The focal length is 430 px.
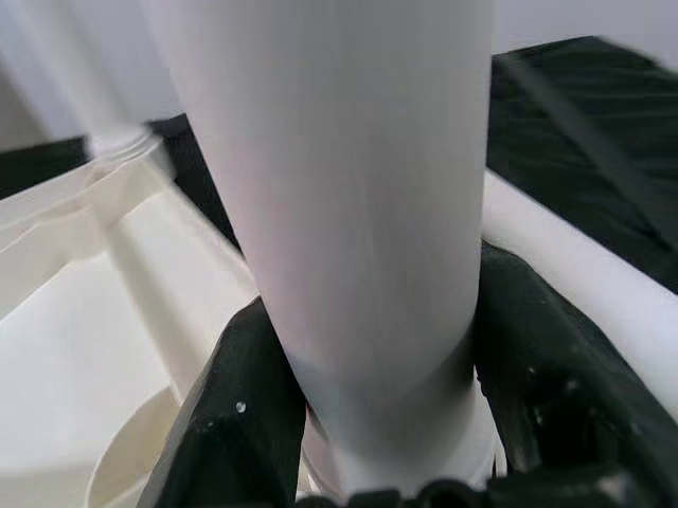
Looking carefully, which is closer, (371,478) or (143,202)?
(371,478)

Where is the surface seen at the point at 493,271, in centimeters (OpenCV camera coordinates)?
(2.6, 0.4, 7.2)

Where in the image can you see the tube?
(350, 212)

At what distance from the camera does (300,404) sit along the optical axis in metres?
0.074

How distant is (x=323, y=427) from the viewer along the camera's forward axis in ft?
0.252

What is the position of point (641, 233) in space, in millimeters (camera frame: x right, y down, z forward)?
(174, -8, 247)

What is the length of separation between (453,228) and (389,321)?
0.049 feet

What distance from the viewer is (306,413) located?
0.077 m

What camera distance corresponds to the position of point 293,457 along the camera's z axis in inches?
2.76

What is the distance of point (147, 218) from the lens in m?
0.274

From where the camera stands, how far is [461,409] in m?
0.077

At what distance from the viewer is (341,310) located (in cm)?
5.7

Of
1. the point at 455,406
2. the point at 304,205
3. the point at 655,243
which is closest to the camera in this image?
the point at 304,205

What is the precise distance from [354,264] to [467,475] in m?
0.059

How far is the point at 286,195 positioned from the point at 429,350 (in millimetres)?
31

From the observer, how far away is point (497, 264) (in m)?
0.074

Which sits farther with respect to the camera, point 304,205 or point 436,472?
point 436,472
